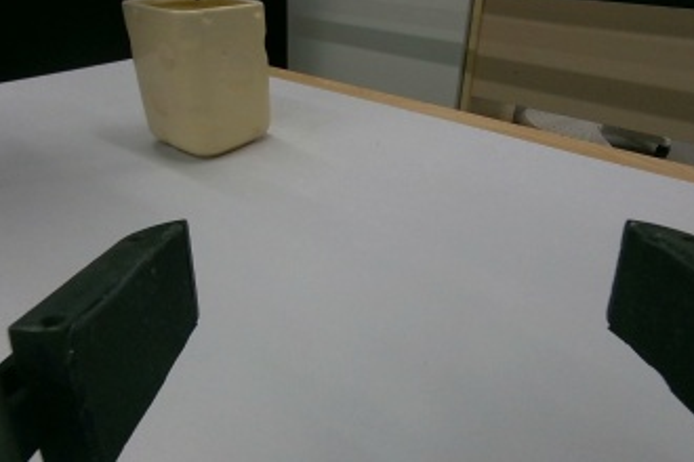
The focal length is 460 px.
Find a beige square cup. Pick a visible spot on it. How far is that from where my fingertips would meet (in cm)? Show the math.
Where the fingertips would meet: at (396, 236), depth ≈ 11.2 cm
Beige square cup: at (196, 36), depth ≈ 30.7 cm
Ahead = object depth − fingertip depth = 30.7 − 11.2 = 19.5 cm
Right of the fingertips ≈ -11.9 cm
Down from the fingertips ≈ -12.3 cm
Total distance = √(ahead² + right² + down²) = √(19.5² + (-11.9)² + (-12.3)²) = 25.9 cm
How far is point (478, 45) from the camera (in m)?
1.452
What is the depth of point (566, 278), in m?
0.242
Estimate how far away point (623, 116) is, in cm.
130.7
